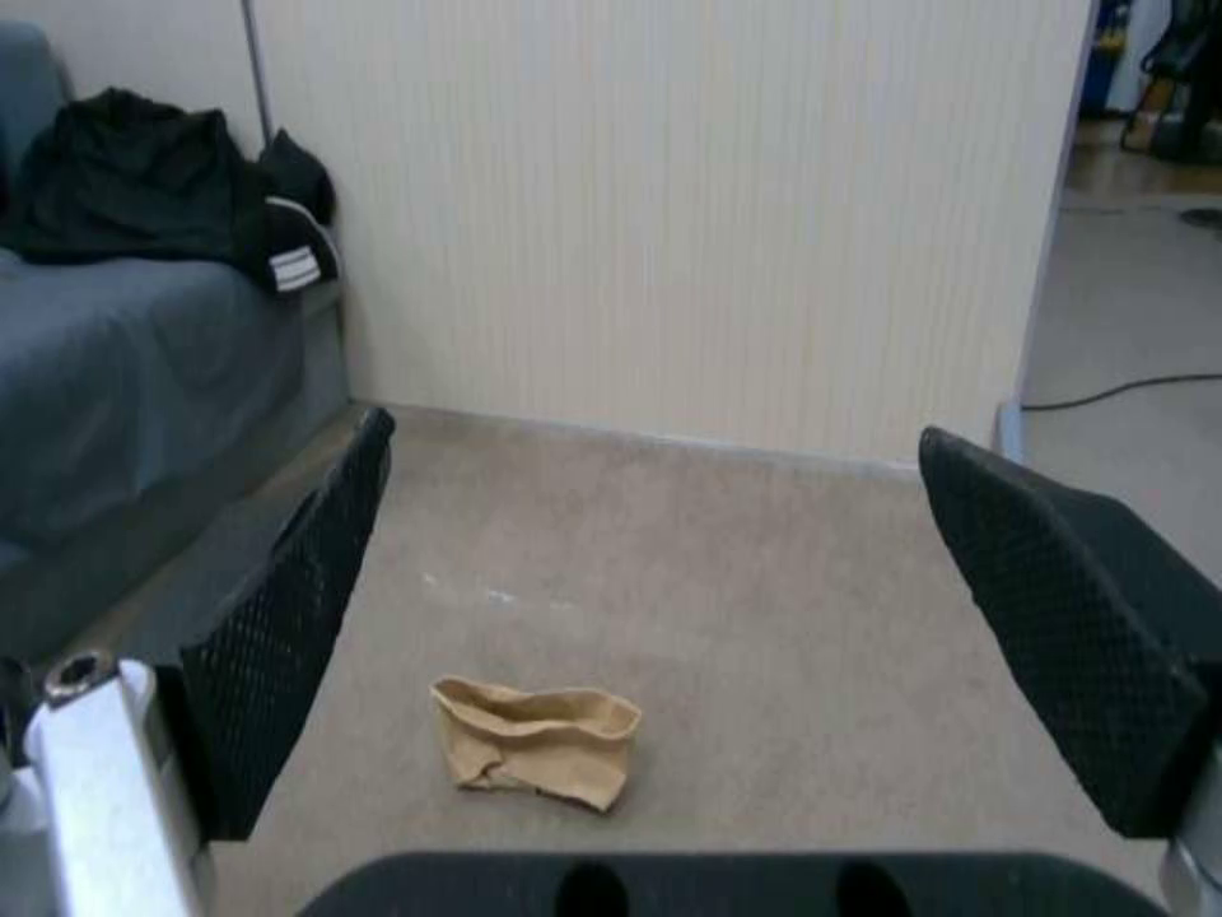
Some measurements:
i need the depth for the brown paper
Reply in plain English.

That's 593 mm.

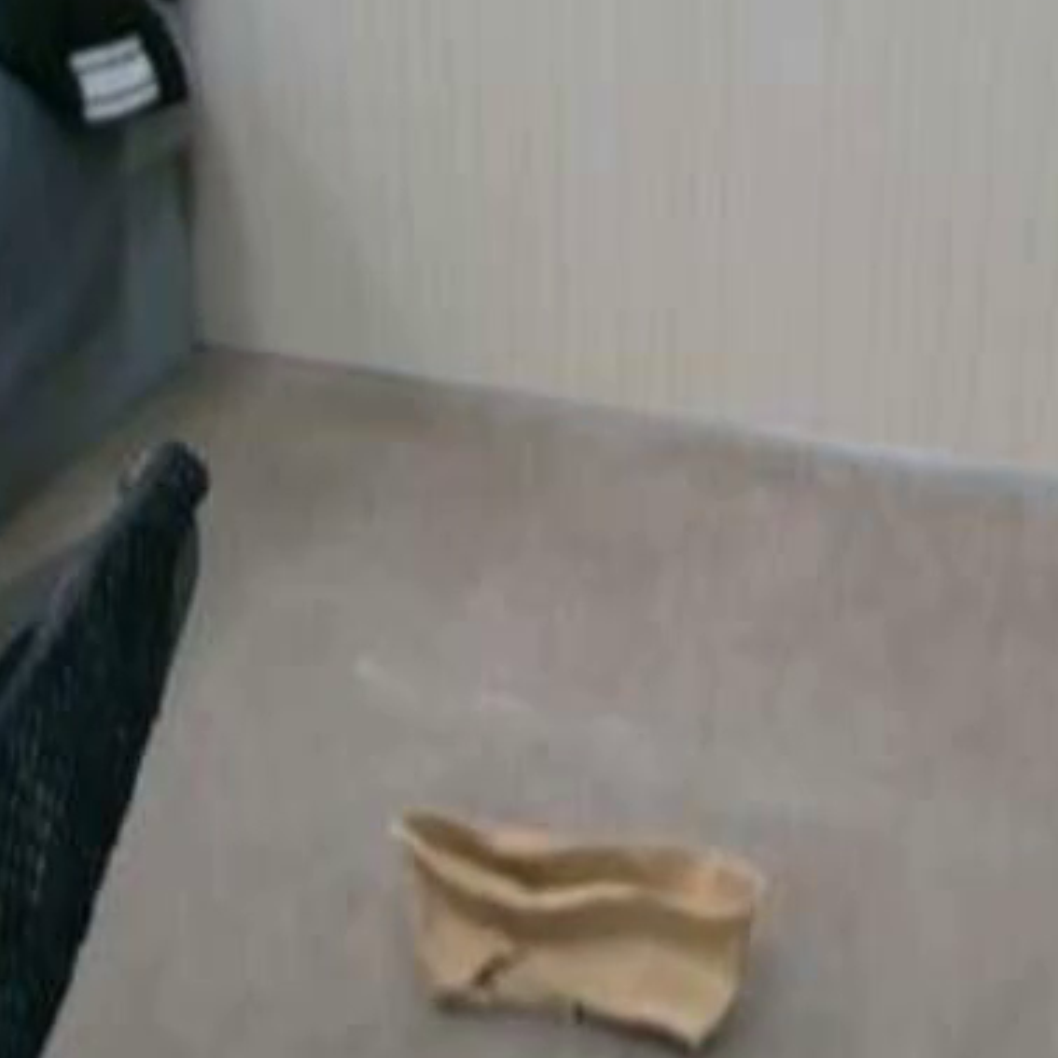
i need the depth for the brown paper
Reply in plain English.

That's 741 mm.

